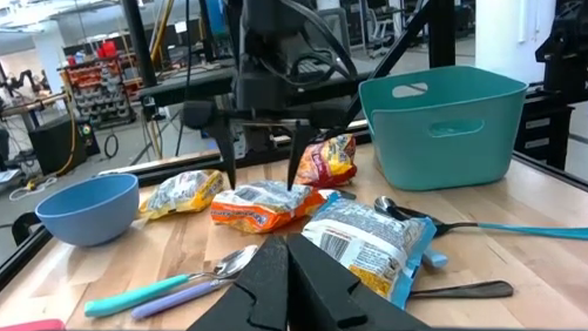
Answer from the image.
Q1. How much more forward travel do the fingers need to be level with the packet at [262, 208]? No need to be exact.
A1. 33 centimetres

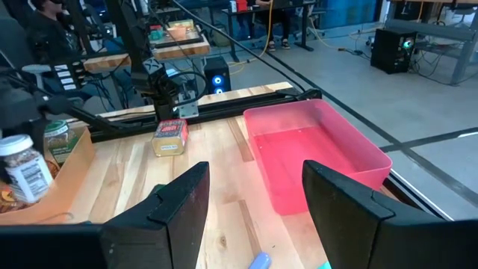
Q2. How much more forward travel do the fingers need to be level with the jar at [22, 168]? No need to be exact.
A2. 22 centimetres

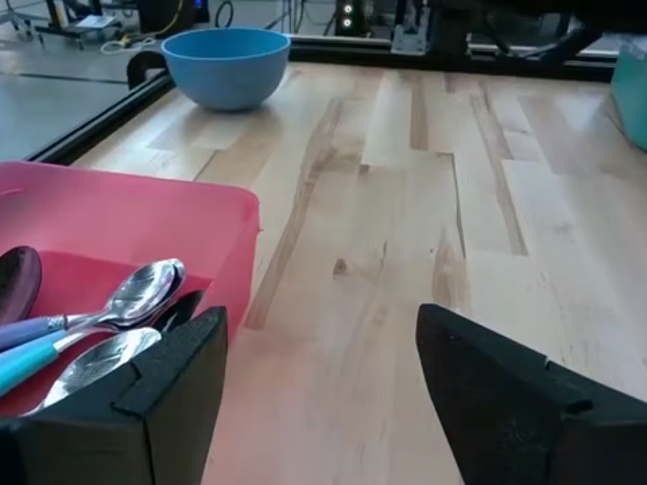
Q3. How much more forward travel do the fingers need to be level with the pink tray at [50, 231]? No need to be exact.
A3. 19 centimetres

